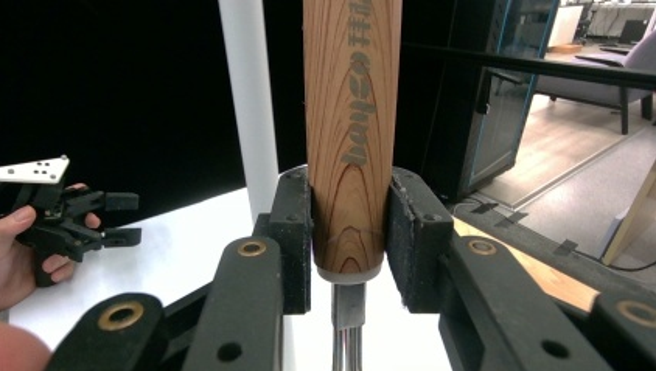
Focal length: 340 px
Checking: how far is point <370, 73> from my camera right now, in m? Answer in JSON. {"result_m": 0.081}
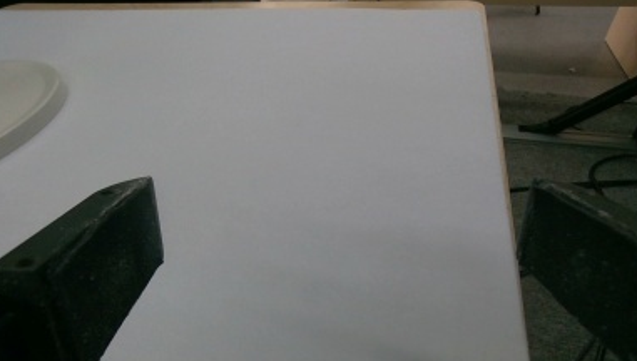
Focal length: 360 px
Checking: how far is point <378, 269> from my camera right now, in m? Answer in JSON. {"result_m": 0.158}
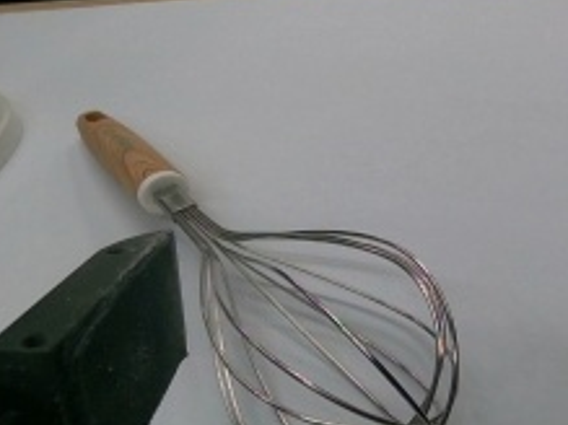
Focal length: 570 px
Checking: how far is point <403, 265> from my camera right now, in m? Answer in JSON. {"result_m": 0.182}
